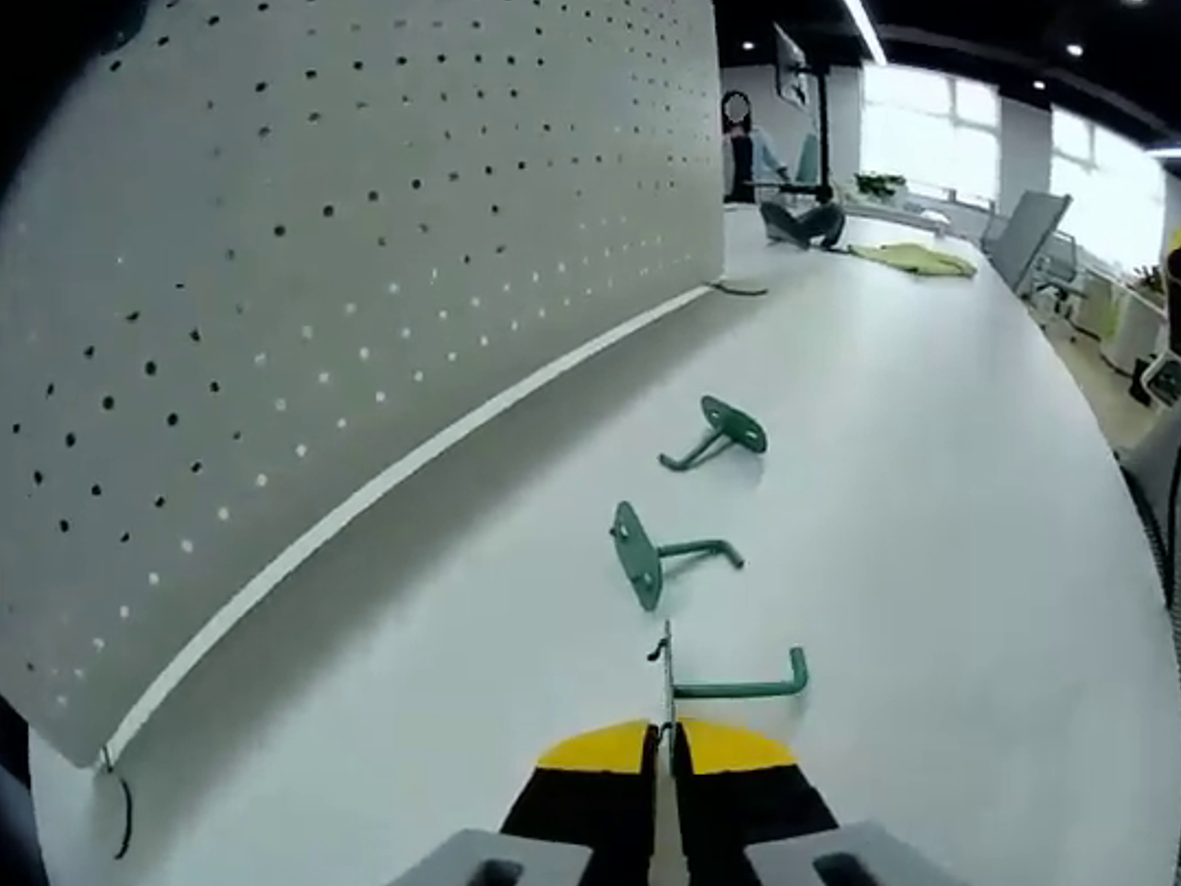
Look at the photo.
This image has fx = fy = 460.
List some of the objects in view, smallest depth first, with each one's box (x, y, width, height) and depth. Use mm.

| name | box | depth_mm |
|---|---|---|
| yellow-green cloth | [849, 243, 126, 35] | 688 |
| office chair | [794, 131, 26, 53] | 1579 |
| green potted plant | [855, 173, 53, 30] | 2811 |

